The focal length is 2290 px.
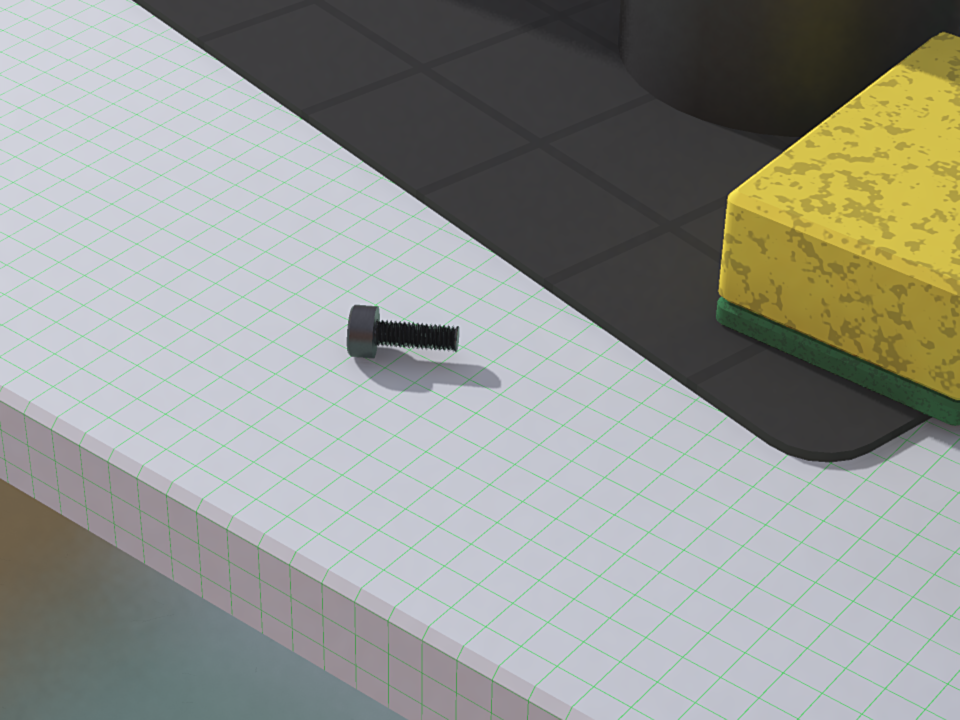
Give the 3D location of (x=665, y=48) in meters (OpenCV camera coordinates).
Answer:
(0.046, -0.078, 0.574)

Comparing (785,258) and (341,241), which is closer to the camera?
(785,258)

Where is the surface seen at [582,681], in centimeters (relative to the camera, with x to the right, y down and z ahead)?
(1.9, 5.9, 41.9)

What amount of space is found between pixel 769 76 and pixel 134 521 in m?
0.20

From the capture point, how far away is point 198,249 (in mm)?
530

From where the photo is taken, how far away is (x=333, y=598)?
0.44 meters

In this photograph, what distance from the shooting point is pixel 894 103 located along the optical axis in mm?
517

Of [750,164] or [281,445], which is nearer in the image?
[281,445]

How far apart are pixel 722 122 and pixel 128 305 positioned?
15.9cm

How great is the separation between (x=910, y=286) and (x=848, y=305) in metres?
0.02

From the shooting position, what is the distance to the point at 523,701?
0.42 meters

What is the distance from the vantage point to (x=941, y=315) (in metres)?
0.47

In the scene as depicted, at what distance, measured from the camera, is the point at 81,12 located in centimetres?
62.1

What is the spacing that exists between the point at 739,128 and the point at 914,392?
11.7 centimetres

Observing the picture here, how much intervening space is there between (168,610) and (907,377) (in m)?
0.93

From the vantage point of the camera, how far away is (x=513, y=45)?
60.5 centimetres

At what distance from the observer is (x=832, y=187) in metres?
0.49

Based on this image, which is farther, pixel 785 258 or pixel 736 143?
pixel 736 143

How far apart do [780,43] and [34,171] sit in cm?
18.4

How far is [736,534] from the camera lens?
0.45 meters

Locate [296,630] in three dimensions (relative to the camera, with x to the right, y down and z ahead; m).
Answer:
(-0.037, 0.054, 0.456)
